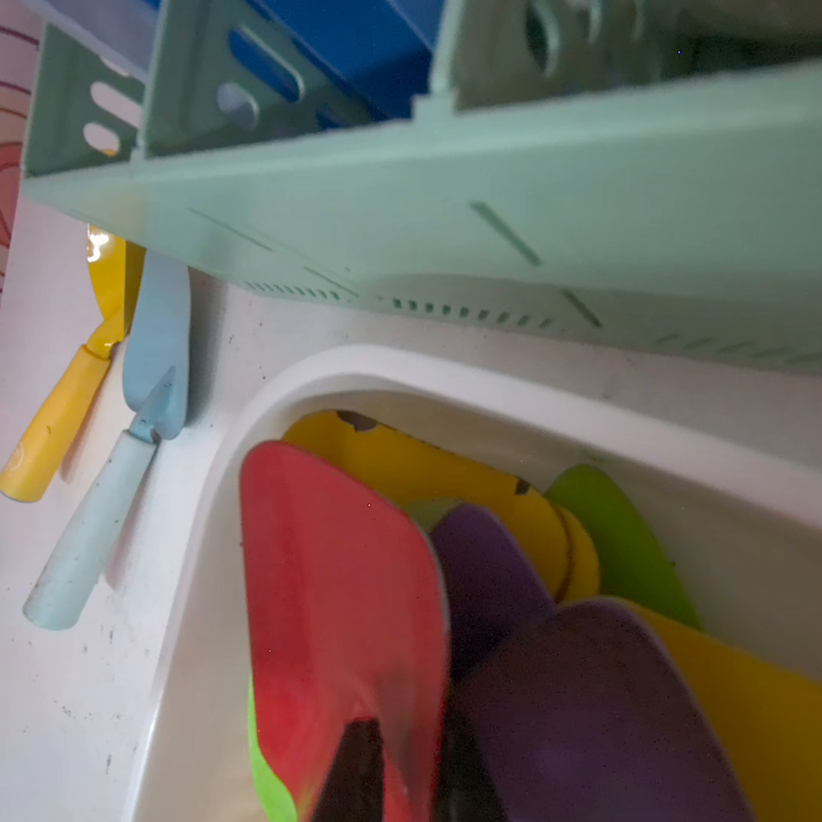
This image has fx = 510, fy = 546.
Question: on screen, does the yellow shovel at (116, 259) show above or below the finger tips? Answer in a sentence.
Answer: In the photo, the yellow shovel at (116, 259) is above the finger tips.

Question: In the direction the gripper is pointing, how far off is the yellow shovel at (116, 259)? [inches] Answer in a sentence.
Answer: The yellow shovel at (116, 259) lies ahead of the gripper tips, along the gripper axis, by 9.5 inches.

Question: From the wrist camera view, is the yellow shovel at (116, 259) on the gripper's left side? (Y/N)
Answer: Y.

